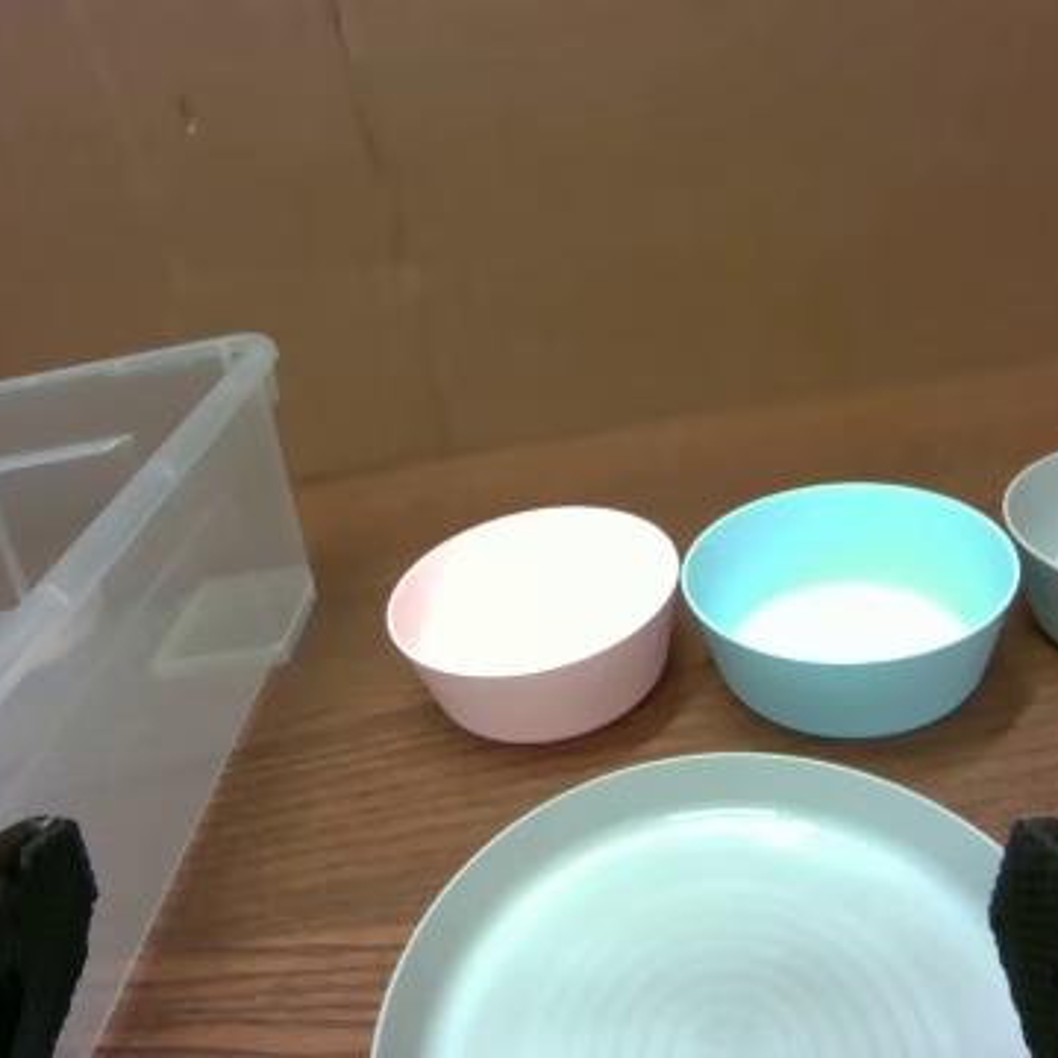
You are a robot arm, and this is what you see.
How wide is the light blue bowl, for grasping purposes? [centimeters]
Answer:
11.2
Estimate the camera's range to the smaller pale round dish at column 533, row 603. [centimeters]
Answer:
44.0
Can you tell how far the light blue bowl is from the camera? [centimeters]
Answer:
40.5
